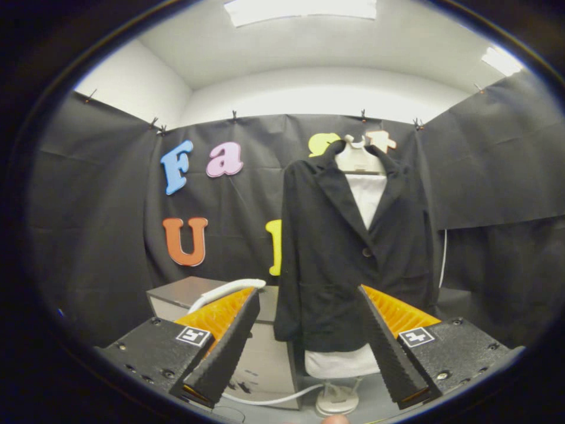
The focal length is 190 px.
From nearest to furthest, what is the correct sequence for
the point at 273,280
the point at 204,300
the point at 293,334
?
1. the point at 293,334
2. the point at 204,300
3. the point at 273,280

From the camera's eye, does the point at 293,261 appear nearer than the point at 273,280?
Yes

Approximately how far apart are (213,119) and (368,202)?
3.808 ft

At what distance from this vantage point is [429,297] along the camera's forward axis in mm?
328

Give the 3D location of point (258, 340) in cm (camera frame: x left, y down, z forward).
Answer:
(8.6, 39.8, 39.7)

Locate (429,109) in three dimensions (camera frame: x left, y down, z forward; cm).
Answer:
(-114.9, -99.5, 96.3)

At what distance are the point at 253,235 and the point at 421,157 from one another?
42.48 inches

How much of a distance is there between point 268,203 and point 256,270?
0.387 metres

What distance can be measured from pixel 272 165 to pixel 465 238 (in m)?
1.090

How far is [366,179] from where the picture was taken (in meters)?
0.451

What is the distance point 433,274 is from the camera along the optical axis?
346 mm

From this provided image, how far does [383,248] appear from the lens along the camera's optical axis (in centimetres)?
38.9

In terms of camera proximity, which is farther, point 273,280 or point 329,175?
point 273,280

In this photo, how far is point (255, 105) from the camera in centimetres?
120.7

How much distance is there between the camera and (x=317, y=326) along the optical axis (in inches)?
13.95

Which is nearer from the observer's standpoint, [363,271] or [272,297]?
[363,271]

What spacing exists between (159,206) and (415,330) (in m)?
1.262

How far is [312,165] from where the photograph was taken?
19.09 inches

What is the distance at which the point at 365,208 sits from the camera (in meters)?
0.435

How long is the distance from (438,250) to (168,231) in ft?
4.936

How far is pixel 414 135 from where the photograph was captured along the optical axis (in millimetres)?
896

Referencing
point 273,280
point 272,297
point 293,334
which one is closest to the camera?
point 293,334

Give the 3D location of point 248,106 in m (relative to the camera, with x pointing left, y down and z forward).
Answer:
(0.298, -0.909, 1.217)
